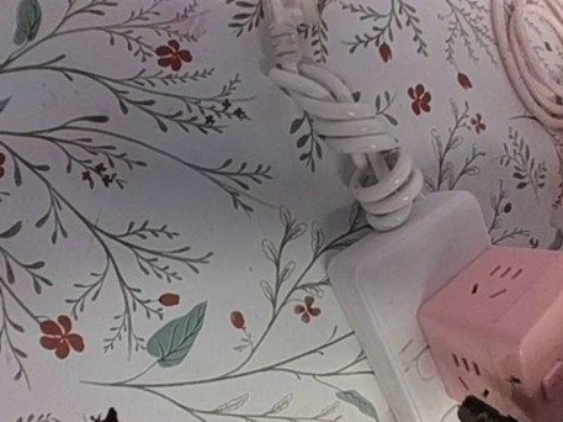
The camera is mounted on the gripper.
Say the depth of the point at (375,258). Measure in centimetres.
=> 16.7 centimetres
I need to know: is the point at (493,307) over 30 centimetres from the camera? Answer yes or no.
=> no
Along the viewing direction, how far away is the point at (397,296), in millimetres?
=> 169 millimetres
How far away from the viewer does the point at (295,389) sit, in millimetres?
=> 186 millimetres
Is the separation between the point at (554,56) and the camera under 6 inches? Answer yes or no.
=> no
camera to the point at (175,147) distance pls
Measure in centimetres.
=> 17.0 centimetres
